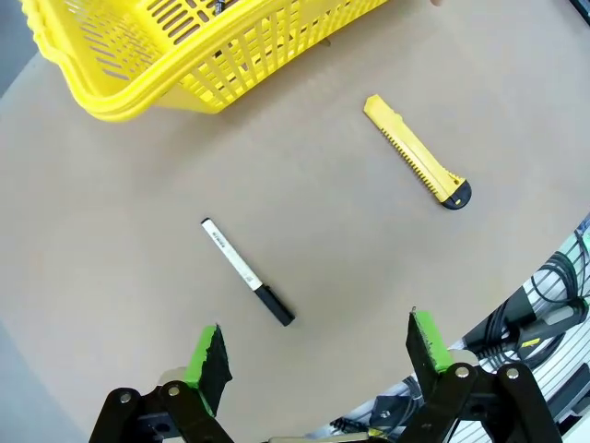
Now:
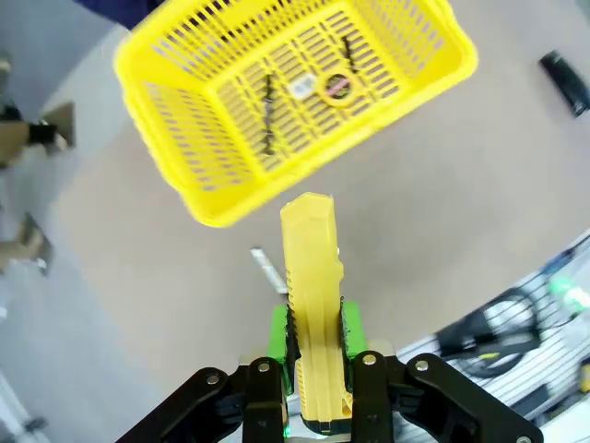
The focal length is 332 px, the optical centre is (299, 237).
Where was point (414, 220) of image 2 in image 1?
[446, 149]
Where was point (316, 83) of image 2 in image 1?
out of view
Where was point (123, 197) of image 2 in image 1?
[20, 175]
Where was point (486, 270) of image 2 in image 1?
[542, 217]
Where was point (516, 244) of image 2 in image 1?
[569, 178]
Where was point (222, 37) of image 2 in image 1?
out of view
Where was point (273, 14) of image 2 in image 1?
out of view
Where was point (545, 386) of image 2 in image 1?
[584, 366]
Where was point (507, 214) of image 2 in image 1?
[554, 139]
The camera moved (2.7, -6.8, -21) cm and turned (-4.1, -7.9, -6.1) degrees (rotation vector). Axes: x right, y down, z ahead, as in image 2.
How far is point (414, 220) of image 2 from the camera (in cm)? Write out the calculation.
Same point in image 1: (446, 149)
Lens distortion: too large to triangulate
Depth by eye ≈ 49.8 cm
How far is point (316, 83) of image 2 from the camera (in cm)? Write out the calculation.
Same point in image 1: out of view, so can't triangulate
Depth by eye ≈ 45.7 cm
